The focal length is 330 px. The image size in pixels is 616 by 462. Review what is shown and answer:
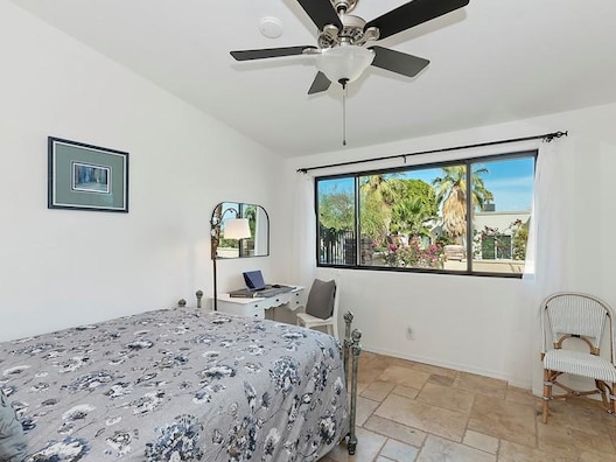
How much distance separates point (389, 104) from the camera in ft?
9.15

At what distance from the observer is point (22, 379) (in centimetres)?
138

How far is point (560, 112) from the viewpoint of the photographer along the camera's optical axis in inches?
108

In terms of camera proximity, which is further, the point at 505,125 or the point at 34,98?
the point at 505,125

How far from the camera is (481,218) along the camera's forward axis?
3179mm

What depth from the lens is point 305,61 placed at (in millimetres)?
2298

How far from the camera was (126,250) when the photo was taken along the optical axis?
2596 millimetres

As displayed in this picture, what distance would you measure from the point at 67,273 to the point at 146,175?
3.14 feet

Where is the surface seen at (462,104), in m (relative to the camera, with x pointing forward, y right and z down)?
(2.70, 1.23, -1.01)

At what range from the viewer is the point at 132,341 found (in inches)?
75.6

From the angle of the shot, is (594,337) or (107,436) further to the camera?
(594,337)

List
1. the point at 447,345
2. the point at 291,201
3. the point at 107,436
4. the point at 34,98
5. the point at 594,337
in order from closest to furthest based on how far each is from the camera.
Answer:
1. the point at 107,436
2. the point at 34,98
3. the point at 594,337
4. the point at 447,345
5. the point at 291,201

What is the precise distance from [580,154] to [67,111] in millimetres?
3811

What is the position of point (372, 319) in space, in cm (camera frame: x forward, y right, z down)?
(364, 70, 96)

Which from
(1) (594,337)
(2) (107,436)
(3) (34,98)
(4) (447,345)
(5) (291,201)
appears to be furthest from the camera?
(5) (291,201)

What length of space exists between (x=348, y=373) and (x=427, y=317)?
100cm

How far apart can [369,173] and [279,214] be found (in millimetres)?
1228

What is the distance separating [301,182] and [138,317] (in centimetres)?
232

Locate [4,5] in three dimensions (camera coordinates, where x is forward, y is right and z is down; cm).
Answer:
(198, -182, -135)

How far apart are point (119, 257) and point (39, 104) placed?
1.13 m

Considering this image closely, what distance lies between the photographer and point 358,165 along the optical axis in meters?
3.72

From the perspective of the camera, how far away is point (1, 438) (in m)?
0.87

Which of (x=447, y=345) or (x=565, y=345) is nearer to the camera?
(x=565, y=345)
